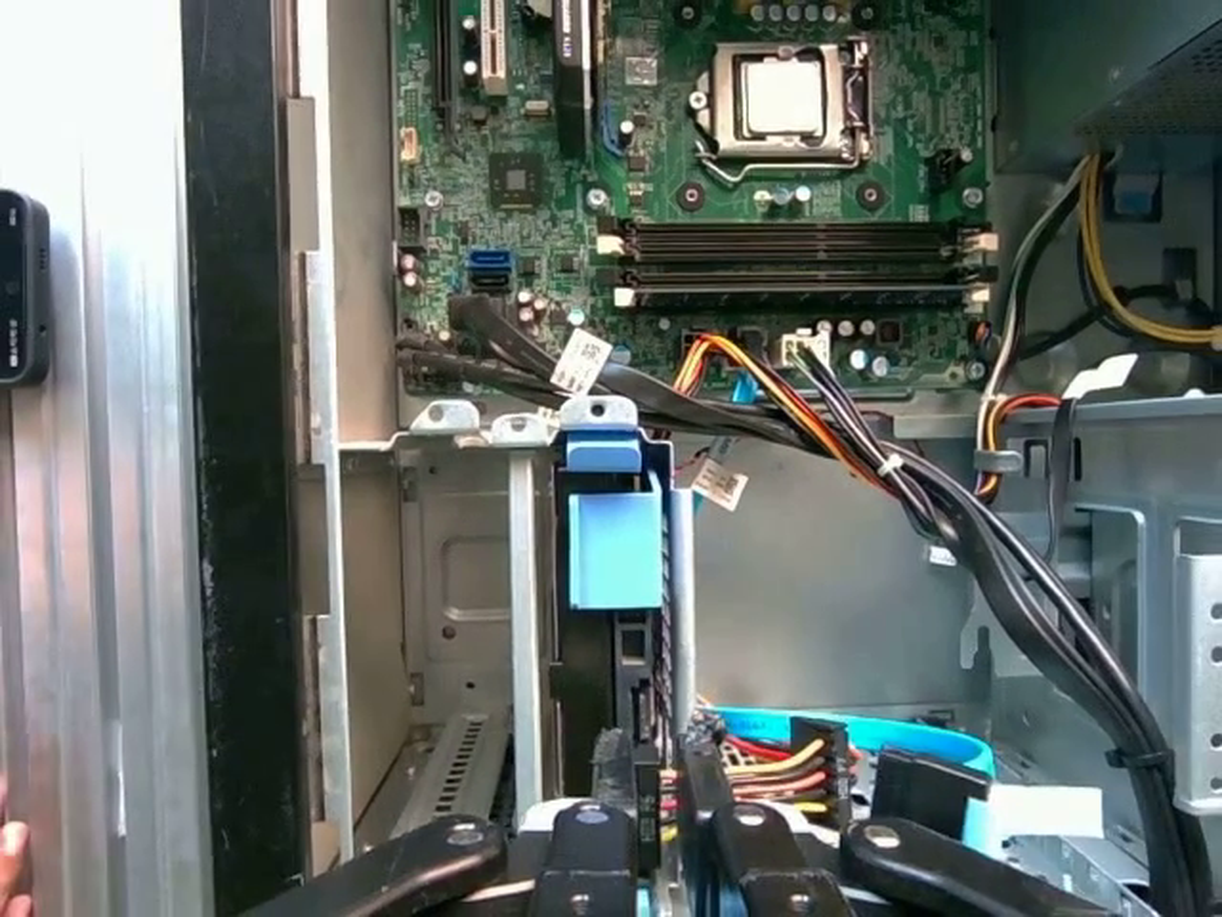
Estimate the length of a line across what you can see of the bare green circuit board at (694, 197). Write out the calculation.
Physical size ≈ 24.0 cm
Opposite edges: (400, 197), (982, 197)
Size in pixels = 982 − 400 = 582 px
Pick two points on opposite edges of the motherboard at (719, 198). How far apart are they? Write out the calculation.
Physical size ≈ 24.2 cm
Opposite edges: (400, 198), (986, 198)
Size in pixels = 986 − 400 = 586 px
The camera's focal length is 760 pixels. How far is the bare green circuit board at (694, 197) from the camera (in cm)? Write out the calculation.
Distance = focal length × physical size ÷ size in pixels = 760 × 24.0 ÷ 582 = 31.3 cm
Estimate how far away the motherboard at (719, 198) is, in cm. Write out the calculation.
Distance = focal length × physical size ÷ size in pixels = 760 × 24.2 ÷ 586 = 31.4 cm
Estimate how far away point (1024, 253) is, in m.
0.31
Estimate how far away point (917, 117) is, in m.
0.31
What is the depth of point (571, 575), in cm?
17.0
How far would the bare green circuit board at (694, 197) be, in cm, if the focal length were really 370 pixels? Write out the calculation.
Distance = focal length × physical size ÷ size in pixels = 370 × 24.0 ÷ 582 = 15.3 cm
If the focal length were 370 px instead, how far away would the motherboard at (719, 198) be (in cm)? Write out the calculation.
Distance = focal length × physical size ÷ size in pixels = 370 × 24.2 ÷ 586 = 15.3 cm
